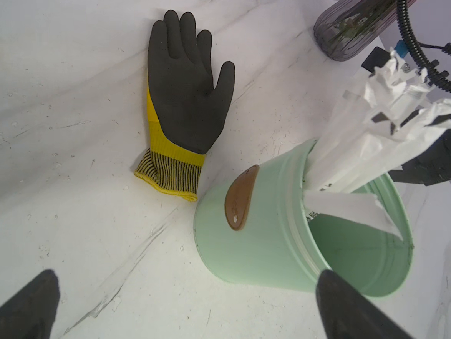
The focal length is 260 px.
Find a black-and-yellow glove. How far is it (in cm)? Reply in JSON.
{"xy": [187, 108], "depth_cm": 31.7}
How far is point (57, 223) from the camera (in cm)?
23.6
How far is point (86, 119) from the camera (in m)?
0.278
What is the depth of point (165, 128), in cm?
29.2
